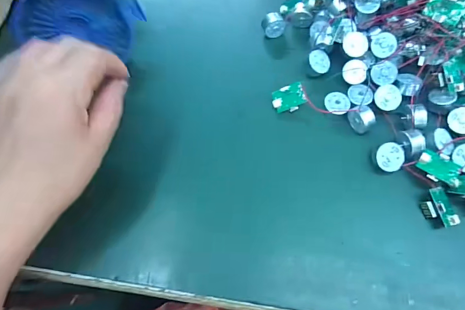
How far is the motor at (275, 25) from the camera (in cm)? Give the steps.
Edges: (273, 12), (273, 38)
True size: about 2.8 cm
Apparent size = 38 - 12 = 26 px
Focal length: about 340 px
Distance = focal length * true size / apparent size = 340 * 2.8 / 26 = 36.6 cm
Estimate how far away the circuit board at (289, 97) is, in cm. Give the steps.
Edges: (272, 105), (304, 93)
True size: about 3.2 cm
Apparent size = sqrt((304 - 272)^2 + (105 - 93)^2) = 34 px
Distance = focal length * true size / apparent size = 340 * 3.2 / 34 = 32.0 cm
